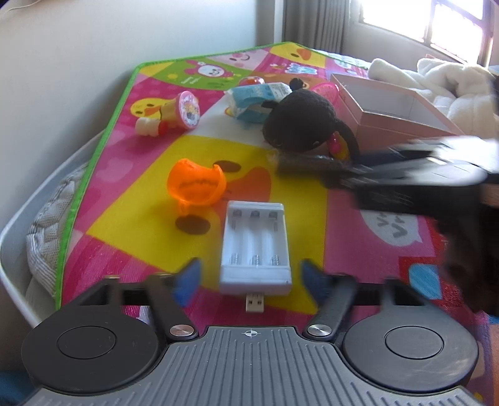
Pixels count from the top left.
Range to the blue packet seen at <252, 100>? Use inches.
Maybe 11.7 in.
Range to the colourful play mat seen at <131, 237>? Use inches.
Maybe 6.8 in.
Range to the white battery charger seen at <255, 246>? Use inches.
Maybe 5.8 in.
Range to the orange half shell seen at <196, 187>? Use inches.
Maybe 7.6 in.
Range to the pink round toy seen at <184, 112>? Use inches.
Maybe 11.1 in.
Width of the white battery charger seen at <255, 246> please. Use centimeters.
I'd put it at 4.2 cm.
